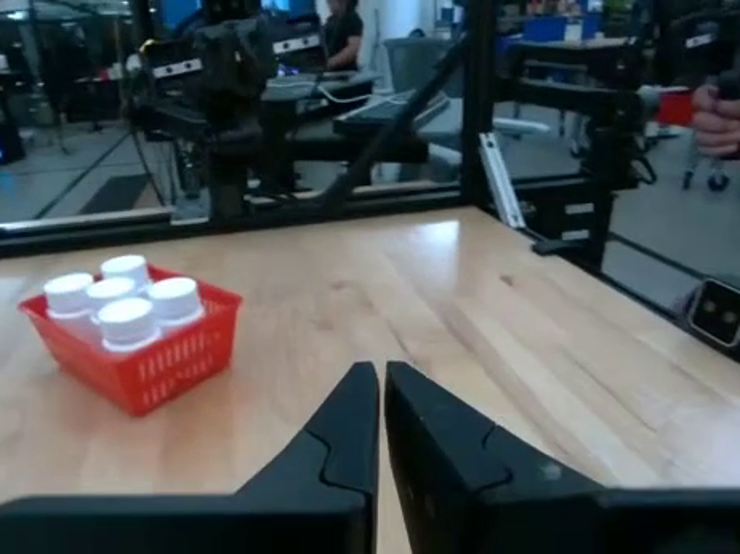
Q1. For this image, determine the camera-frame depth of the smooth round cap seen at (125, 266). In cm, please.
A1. ~42.9 centimeters

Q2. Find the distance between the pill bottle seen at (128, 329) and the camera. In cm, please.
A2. ~35.4 centimeters

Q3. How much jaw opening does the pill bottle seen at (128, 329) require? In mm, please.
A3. ~37 millimeters

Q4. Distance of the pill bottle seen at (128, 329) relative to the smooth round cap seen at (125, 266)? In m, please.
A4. ~0.094 meters

